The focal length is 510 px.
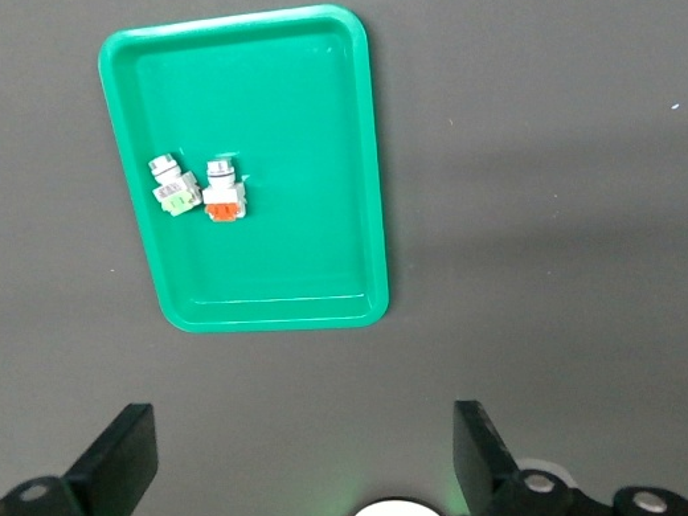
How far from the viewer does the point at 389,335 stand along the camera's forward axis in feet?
1.998

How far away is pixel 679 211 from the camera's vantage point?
51.6 centimetres

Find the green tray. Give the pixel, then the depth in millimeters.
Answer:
(295, 93), 507 millimeters

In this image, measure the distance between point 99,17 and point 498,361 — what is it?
22.42 inches

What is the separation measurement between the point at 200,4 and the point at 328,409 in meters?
0.488

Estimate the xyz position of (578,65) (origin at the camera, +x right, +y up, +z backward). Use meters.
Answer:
(0.220, 0.180, -0.473)

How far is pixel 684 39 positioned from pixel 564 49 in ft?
0.341

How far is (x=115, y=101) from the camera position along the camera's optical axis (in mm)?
503

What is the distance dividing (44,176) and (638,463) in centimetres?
79.4

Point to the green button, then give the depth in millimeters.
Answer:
(176, 185), 535 millimeters

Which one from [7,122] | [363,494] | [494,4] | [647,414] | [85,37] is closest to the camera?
[494,4]

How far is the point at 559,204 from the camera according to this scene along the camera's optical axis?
0.527 m

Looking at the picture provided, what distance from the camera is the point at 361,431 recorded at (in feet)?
2.202

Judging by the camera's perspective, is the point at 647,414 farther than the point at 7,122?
Yes

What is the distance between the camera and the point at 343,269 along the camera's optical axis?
579mm

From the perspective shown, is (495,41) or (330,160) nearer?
(495,41)

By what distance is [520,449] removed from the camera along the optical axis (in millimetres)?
656

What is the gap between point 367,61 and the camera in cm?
47.7

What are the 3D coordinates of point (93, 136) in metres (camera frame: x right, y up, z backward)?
(-0.274, 0.132, -0.550)
